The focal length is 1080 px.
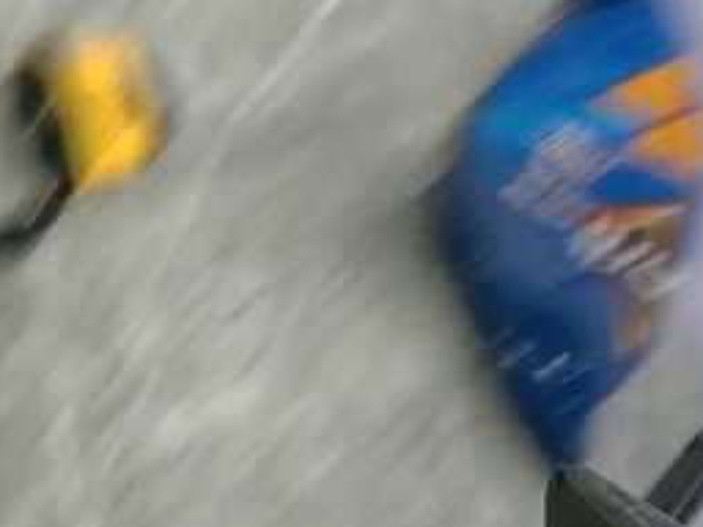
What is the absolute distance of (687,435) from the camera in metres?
0.696

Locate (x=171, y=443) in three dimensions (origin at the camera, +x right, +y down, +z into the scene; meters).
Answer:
(-0.064, 0.064, 0.378)

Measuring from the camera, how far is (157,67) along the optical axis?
1.395 feet

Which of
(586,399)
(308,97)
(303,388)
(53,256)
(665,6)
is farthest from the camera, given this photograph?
(665,6)

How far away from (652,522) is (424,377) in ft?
1.255

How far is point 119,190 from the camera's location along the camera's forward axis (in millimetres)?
392

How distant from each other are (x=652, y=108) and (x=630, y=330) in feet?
0.468

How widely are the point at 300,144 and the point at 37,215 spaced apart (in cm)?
15.0

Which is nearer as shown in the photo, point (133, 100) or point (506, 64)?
point (133, 100)

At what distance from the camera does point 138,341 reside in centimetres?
37.9

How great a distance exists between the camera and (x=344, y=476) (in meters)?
0.440

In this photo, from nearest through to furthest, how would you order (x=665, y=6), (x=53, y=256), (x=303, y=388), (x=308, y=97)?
(x=53, y=256)
(x=303, y=388)
(x=308, y=97)
(x=665, y=6)

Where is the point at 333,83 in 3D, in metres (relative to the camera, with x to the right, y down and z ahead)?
(-0.009, -0.083, 0.508)

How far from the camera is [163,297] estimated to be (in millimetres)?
394

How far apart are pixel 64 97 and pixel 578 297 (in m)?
0.279

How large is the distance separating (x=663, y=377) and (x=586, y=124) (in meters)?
0.185

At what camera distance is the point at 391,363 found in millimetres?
483

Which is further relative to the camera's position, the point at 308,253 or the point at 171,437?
the point at 308,253

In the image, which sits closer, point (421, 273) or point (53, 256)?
point (53, 256)

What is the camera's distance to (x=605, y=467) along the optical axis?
0.603 meters

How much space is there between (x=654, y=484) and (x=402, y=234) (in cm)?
25.0

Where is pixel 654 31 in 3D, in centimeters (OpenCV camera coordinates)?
(17.2, -13.1, 63.4)

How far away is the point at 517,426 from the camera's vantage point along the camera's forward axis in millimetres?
546
